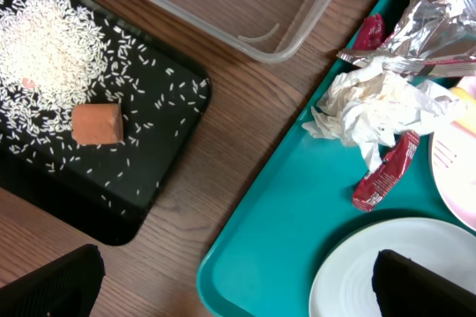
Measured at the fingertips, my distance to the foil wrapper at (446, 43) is 238 millimeters.
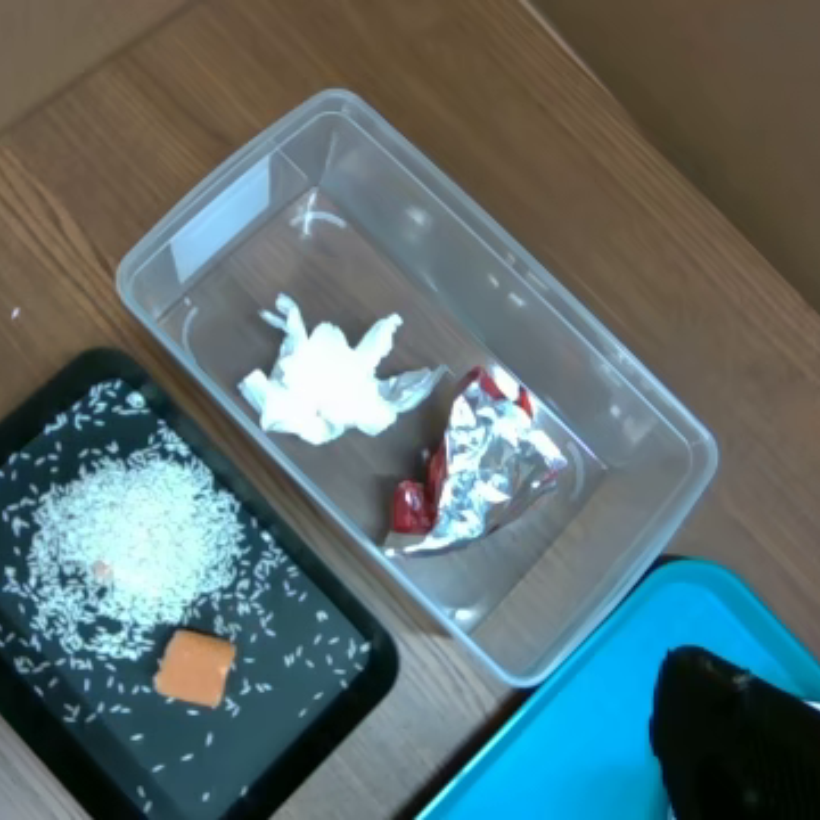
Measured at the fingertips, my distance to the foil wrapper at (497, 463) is 367 millimeters.
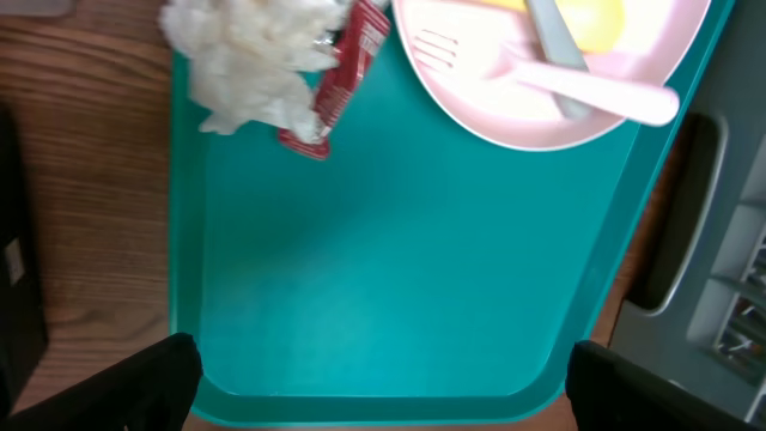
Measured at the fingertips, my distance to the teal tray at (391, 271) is 172 millimeters.
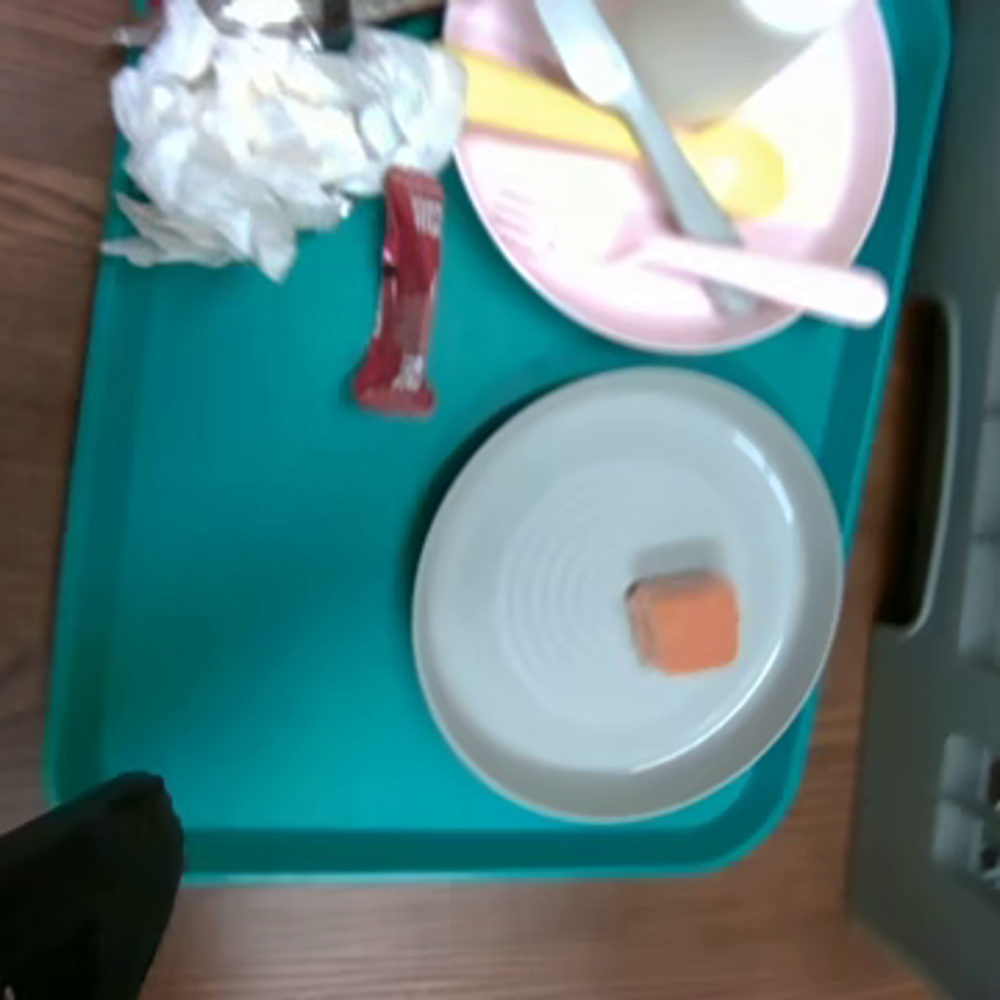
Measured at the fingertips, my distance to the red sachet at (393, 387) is 247 millimeters.
